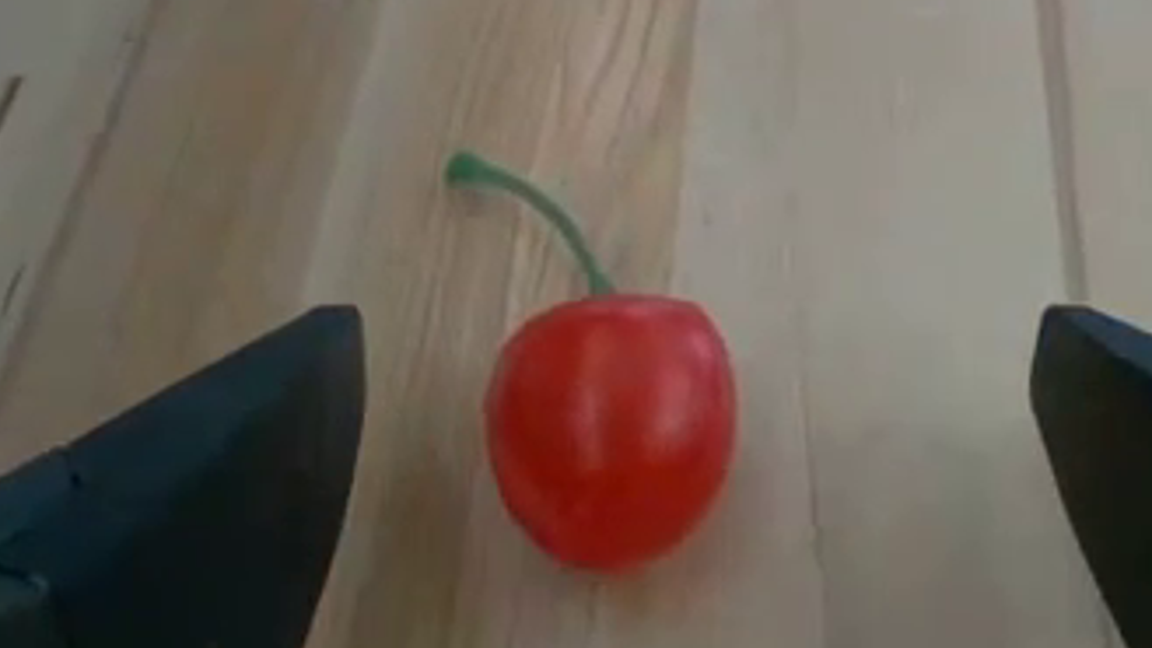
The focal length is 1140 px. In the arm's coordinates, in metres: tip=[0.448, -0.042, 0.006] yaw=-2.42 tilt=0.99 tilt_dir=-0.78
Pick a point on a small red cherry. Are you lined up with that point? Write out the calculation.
Small red cherry: pixel (611, 425)
Going straight down, the gripper lands at: (722, 356)
Gap right in the picture ≈ -0.010 m
Gap up in the picture ≈ -0.007 m
Picture right, in the arm's axes = (cos(yaw), sin(yaw)) = (cos(-2.42), sin(-2.42)) = (-0.751, -0.661)
Picture up, in the arm's axes = (-sin(yaw), cos(yaw)) = (0.661, -0.751)
Move = gap right × picture right + gap up × picture up = -0.010 × (-0.751, -0.661) + (-0.007) × (0.661, -0.751) = (0.003, 0.012) m
Goal = tip + move = (0.448, -0.042) + (0.003, 0.012) = (0.451, -0.030) m
Distance to move = √(0.003² + 0.012²) = 0.012 m
Lined up (within 0.02 m)? 0.012 < 0.02, so yes
